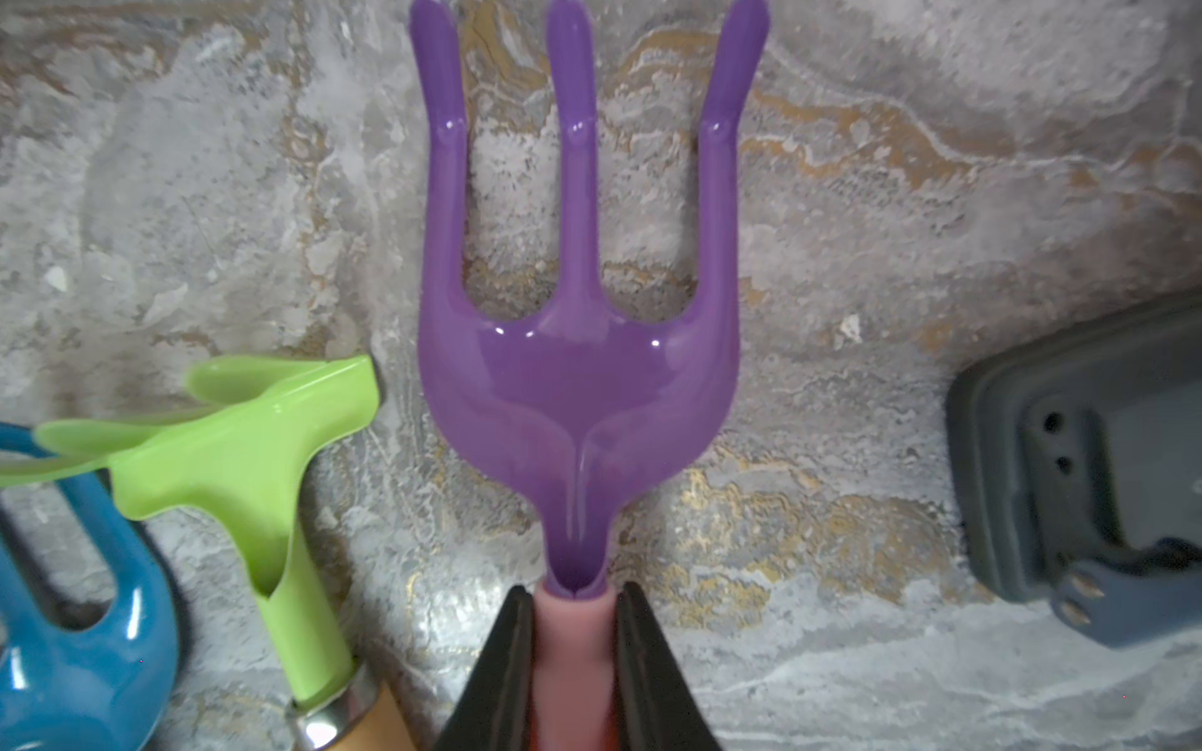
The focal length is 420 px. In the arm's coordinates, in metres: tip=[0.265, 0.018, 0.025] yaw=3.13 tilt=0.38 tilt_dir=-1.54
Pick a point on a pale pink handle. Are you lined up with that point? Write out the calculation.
Pale pink handle: at (573, 624)
Going straight down, the gripper lands at: (579, 609)
Offset right in the picture ≈ -0.001 m
Offset up in the picture ≈ 0.008 m, after correcting for the viewing angle (in raw pixels, the point is below the landing spot)
Picture right, in the arm's axes = (cos(yaw), sin(yaw)) = (cos(3.13), sin(3.13)) = (-1.000, 0.012)
Picture up, in the arm's axes = (-sin(yaw), cos(yaw)) = (-0.012, -1.000)
Move = offset right × picture right + offset up × picture up = -0.001 × (-1.000, 0.012) + 0.008 × (-0.012, -1.000) = (0.001, -0.008) m
Goal = tip + move = (0.265, 0.018) + (0.001, -0.008) = (0.266, 0.010) m
Length of the move = √(0.001² + (-0.008)²) = 0.008 m
Lined up (within 0.02 m)? 0.008 < 0.02, so yes
